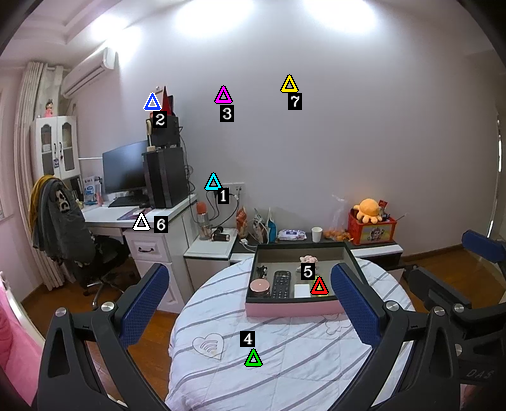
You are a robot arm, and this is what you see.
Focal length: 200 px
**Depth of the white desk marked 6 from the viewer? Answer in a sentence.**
The depth of the white desk marked 6 is 94.2 cm.

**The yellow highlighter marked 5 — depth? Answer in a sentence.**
The range from the camera to the yellow highlighter marked 5 is 43.4 cm.

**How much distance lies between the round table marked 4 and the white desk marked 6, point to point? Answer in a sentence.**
The actual distance between the round table marked 4 and the white desk marked 6 is close to 91.9 cm.

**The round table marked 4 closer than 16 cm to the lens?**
nope

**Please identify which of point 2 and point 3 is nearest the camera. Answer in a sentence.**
Of point 2 and point 3, nearest the camera position is point 2.

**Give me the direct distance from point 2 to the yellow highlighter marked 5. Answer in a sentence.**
As the crow flies, point 2 to the yellow highlighter marked 5 is 133.6 cm.

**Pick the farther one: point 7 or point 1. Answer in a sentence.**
Out of point 7 and point 1, the one further from the camera is point 1.

